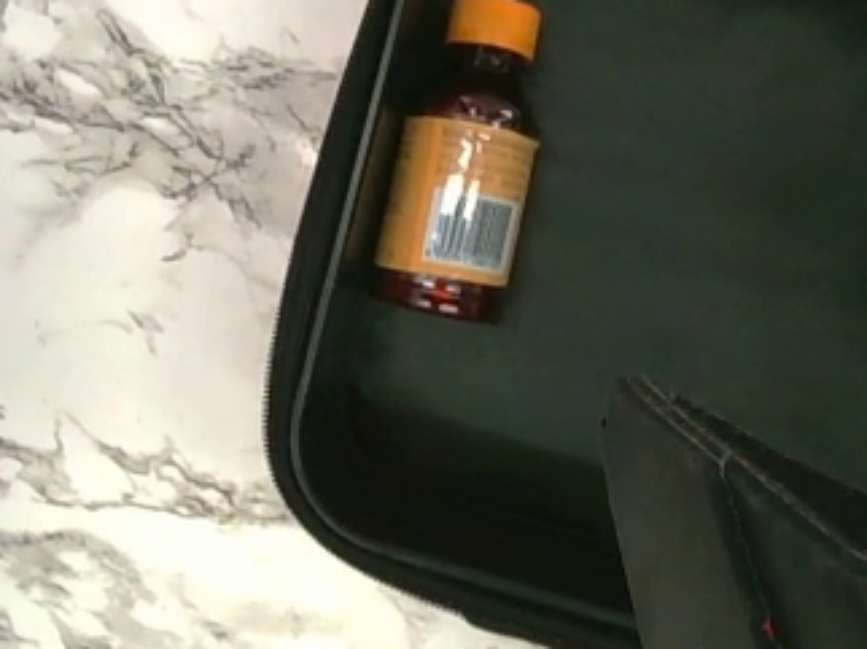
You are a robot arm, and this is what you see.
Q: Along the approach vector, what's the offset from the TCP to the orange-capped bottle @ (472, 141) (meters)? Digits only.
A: 0.154
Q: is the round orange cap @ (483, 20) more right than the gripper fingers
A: yes
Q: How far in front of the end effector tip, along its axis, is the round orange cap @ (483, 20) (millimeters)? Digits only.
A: 189
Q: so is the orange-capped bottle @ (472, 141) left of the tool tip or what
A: no
